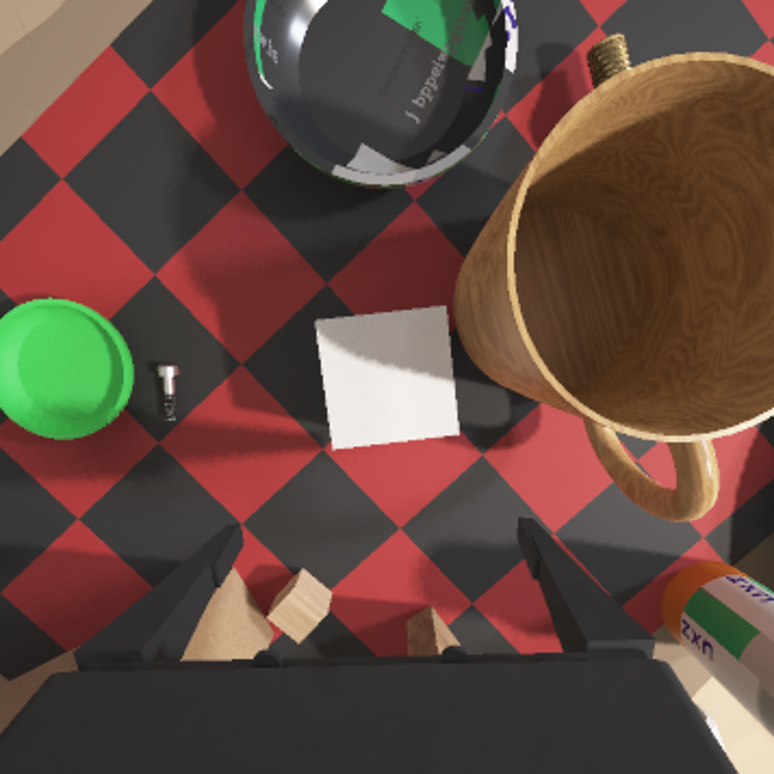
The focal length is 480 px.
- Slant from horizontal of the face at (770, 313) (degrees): 90°
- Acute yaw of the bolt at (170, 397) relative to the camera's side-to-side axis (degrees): 90°
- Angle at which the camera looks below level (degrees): 86°
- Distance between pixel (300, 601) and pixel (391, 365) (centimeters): 10.8 cm
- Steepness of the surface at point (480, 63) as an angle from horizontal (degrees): 45°
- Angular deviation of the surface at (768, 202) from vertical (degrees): 0°
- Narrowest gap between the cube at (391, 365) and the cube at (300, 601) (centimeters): 6.6 cm
